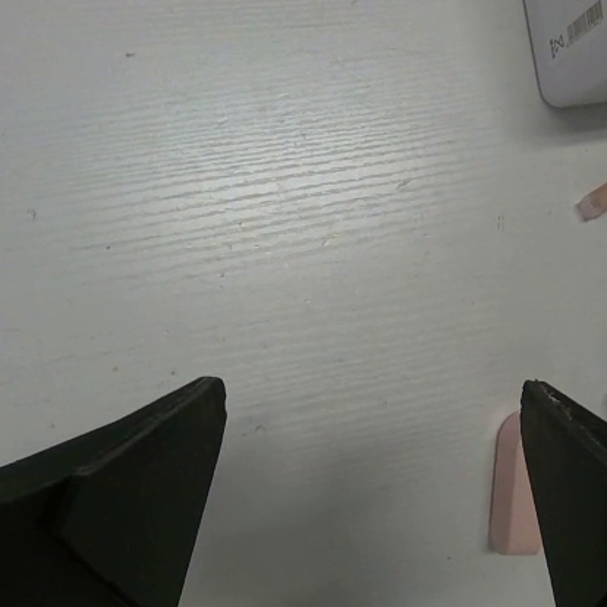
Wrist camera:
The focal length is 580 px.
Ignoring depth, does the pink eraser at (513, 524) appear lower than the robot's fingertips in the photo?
Yep.

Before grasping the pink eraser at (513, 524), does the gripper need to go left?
Nope.

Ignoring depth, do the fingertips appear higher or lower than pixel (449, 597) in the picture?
Higher.

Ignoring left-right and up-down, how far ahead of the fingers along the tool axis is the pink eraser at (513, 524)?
Approximately 0.5 in.

